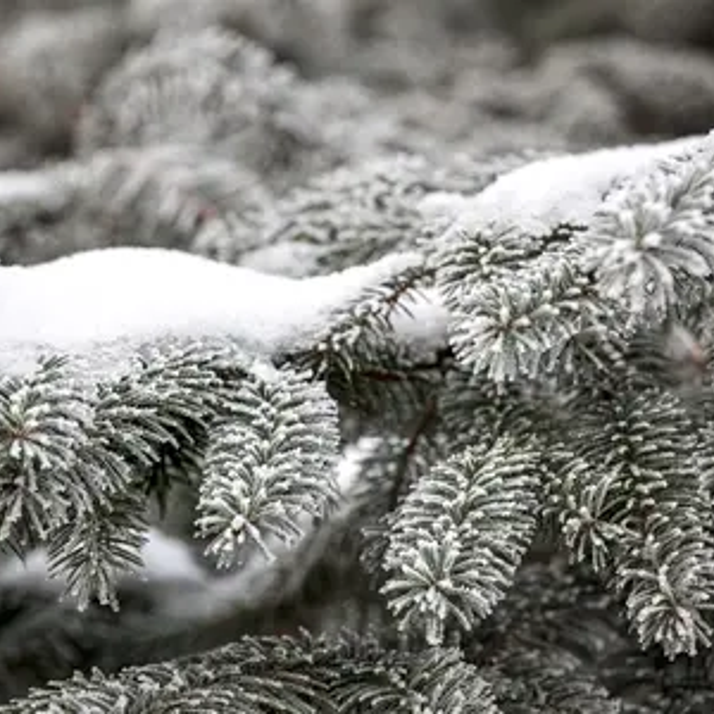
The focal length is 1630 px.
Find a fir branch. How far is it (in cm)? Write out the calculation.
Position in the image: (650, 515)
Endpoints: (617, 396), (689, 653)
Apparent span = sqrt((689 - 617)**2 + (653 - 396)**2) = 267 px
True span ~ 12.0 cm
Distance = focal length * true span / apparent span = 1630 * 12.0 / 267 = 73.3 cm
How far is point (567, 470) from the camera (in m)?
0.761
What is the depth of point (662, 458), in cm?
74.9
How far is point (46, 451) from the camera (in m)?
0.699
